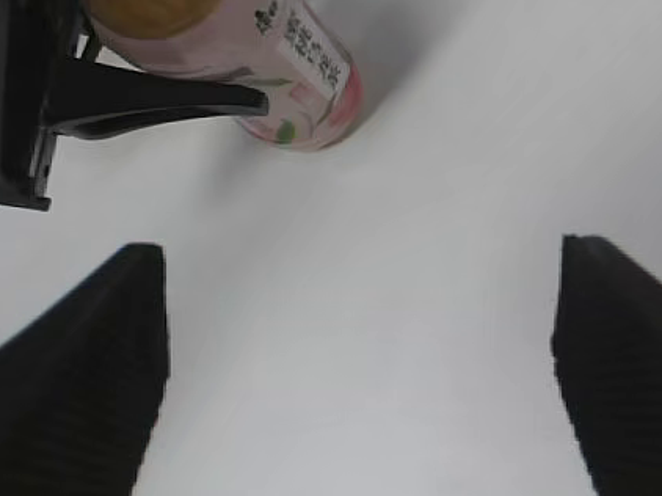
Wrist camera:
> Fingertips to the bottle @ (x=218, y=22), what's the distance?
Close to 12.4 cm.
